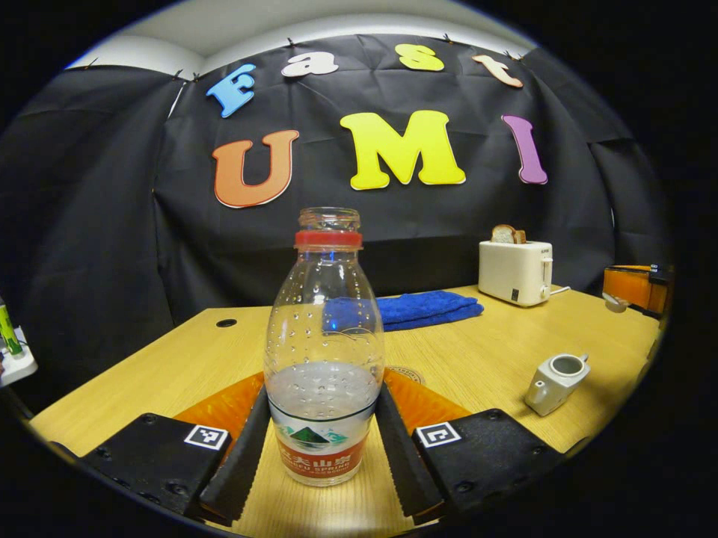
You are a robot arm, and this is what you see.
Is the separation between the toaster at pixel 515,270 and the camera under 31 inches? Format: JSON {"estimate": true}
Checking: how far is the blue cloth at pixel 425,307 from my camera right now? Use inches. A rough figure will do. Format: JSON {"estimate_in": 19}
Depth estimate for the spot at pixel 443,297, please. Use inches. A rough figure will do. Format: JSON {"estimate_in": 21}
Depth check: is the spot at pixel 315,288 in front of the worktop at pixel 492,359 from the camera's point of view? Format: JSON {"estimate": true}
Does the spot at pixel 301,245 lie beyond 2 inches of the camera? Format: JSON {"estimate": true}
Along the viewing direction, how far away is the spot at pixel 292,423? Use inches. A rough figure will do. Format: JSON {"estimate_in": 4}
